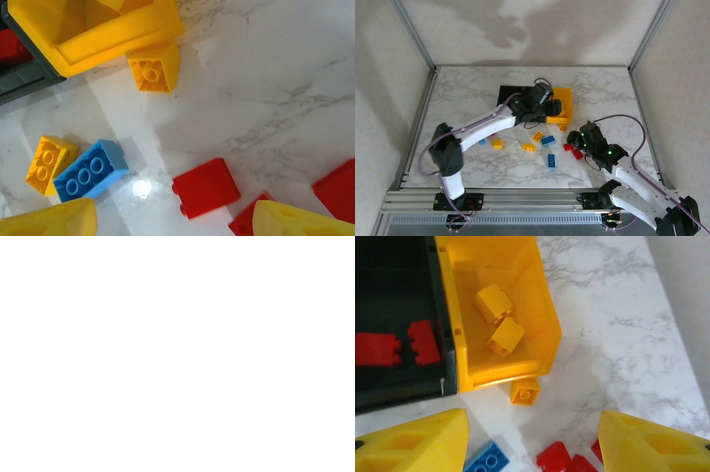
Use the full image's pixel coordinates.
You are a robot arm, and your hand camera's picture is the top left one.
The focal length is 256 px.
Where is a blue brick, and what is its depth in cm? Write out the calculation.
Location: (89, 171)
Edge pixels: (61, 201), (120, 149)
Apparent size = √((120 - 61)² + (201 - 149)²) = 79 px
Physical size ≈ 6.8 cm
Depth = focal length · physical size / apparent size = 256 · 6.8 / 79 = 22.0 cm
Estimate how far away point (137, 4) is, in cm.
21.8
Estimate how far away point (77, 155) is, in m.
0.25
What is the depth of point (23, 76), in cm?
24.1
